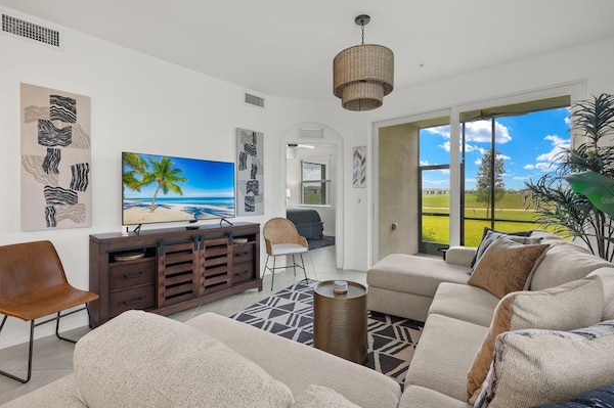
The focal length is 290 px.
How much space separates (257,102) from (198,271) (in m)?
2.59

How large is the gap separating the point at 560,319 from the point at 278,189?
13.0 feet

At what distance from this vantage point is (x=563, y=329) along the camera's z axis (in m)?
0.91

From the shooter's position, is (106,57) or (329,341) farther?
(106,57)

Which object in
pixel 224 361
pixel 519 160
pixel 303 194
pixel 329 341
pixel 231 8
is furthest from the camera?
pixel 303 194

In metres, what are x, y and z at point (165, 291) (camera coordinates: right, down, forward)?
(-1.40, 0.87, 2.90)

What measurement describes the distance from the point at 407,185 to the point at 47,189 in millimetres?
4301

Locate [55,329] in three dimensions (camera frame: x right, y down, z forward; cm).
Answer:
(-225, 113, 265)

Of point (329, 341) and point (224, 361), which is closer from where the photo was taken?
point (224, 361)

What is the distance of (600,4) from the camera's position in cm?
236

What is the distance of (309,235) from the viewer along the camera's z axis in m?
6.95

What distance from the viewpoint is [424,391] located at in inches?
42.5

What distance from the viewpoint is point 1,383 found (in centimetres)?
194

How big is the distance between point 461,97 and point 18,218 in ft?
16.0

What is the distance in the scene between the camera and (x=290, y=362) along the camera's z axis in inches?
48.1

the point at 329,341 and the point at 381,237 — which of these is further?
the point at 381,237

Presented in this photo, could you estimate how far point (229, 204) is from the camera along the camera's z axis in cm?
386

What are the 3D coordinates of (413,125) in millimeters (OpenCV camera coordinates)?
(1642, -1210, 4432)

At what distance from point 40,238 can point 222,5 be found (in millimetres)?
2547

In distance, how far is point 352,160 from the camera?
15.6ft

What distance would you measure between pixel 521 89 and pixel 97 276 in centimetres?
481

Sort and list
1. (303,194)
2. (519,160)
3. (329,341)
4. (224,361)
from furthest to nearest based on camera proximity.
(303,194) → (519,160) → (329,341) → (224,361)

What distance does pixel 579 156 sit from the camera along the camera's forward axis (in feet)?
7.88
